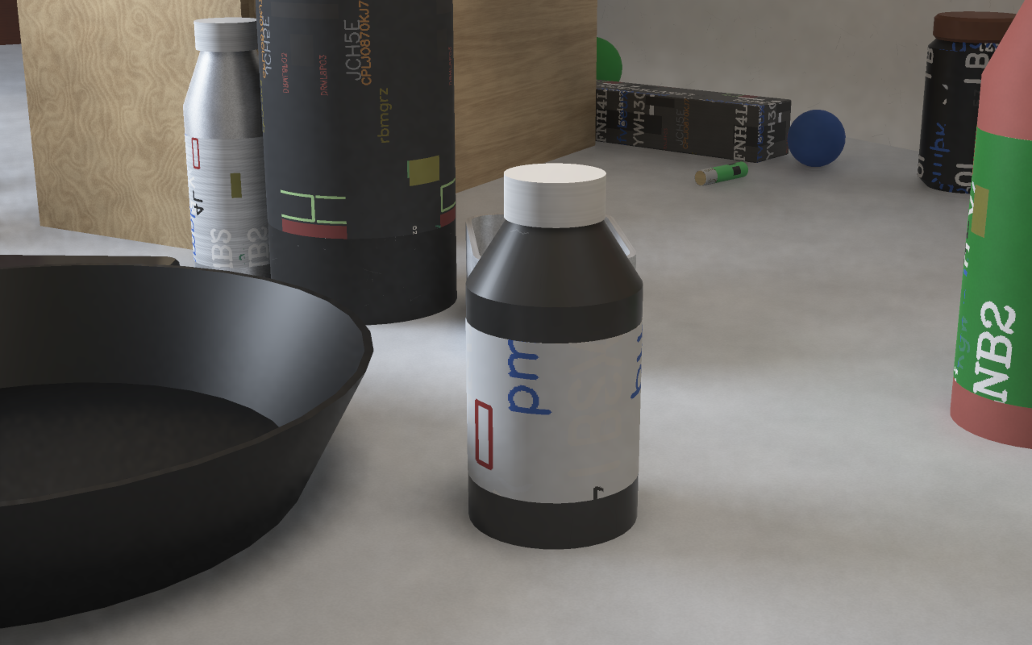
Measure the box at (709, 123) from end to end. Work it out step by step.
Real size ≈ 14.9 cm
Endpoints: (596, 112), (786, 132)
Size in the image = √((786 − 596)² + (132 − 112)²) = 191 px
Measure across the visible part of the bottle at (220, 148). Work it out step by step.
Real size ≈ 3.7 cm
Endpoints: (186, 151), (263, 146)
Size in the image = √((263 − 186)² + (151 − 146)²) = 77 px
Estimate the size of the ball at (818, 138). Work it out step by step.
Real size ≈ 3.9 cm
Endpoints: (788, 138), (845, 138)
Size in the image = 845 − 788 = 57 px
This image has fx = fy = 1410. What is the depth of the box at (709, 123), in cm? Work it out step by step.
Distance from the camera = focal length × real size ÷ size in the image = 1410 × 14.9 ÷ 191 = 110.0 cm
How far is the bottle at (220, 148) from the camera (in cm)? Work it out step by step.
Distance from the camera = focal length × real size ÷ size in the image = 1410 × 3.7 ÷ 77 = 67.8 cm
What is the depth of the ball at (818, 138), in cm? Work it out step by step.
Distance from the camera = focal length × real size ÷ size in the image = 1410 × 3.9 ÷ 57 = 96.5 cm
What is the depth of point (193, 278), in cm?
55.4
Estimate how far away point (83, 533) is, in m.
0.36
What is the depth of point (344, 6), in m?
0.59
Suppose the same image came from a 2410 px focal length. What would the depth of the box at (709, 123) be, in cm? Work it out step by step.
Distance from the camera = focal length × real size ÷ size in the image = 2410 × 14.9 ÷ 191 = 188.0 cm
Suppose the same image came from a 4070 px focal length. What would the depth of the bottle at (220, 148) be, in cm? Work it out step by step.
Distance from the camera = focal length × real size ÷ size in the image = 4070 × 3.7 ÷ 77 = 195.6 cm
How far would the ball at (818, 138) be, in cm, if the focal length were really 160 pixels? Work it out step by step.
Distance from the camera = focal length × real size ÷ size in the image = 160 × 3.9 ÷ 57 = 10.9 cm
